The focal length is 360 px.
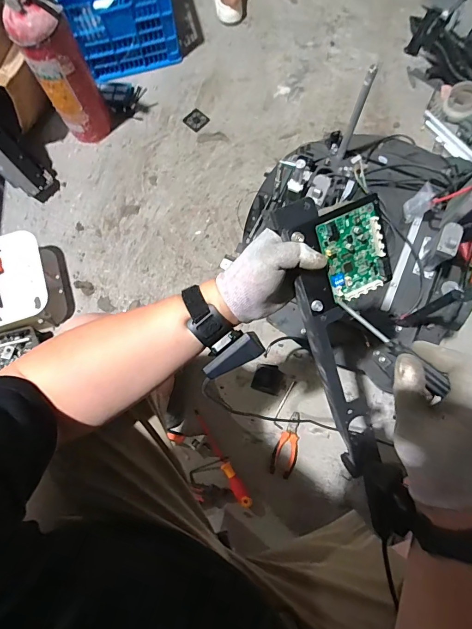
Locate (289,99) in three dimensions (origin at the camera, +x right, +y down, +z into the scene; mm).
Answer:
(173, -692, 1171)

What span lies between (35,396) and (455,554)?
0.385 m

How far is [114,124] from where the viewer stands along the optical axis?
1.162 meters

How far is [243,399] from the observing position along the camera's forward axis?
0.944 meters

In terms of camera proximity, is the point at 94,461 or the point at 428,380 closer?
the point at 428,380

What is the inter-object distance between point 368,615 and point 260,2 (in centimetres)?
165.3

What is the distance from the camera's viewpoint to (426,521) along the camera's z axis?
320 mm

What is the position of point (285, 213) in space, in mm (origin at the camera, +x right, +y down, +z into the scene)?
(49, -100, 360)

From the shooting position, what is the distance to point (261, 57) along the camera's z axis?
1.214m

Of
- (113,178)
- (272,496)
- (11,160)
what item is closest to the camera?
(272,496)

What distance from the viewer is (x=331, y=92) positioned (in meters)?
1.152

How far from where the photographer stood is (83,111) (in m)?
1.033

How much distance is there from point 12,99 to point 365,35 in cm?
113.5

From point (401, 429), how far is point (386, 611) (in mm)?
234

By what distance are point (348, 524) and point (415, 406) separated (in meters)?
0.333

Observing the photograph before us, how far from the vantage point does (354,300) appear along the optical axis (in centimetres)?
84.6

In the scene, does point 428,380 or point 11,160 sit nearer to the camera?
point 428,380

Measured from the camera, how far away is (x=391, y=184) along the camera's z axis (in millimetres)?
898

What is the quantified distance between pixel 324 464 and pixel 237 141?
96.3cm

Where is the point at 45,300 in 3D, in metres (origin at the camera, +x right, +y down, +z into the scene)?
(-0.478, -0.035, 0.915)

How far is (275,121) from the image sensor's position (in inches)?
45.29

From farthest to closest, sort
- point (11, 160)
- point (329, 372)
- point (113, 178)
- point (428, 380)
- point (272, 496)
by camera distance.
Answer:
point (113, 178), point (11, 160), point (272, 496), point (329, 372), point (428, 380)
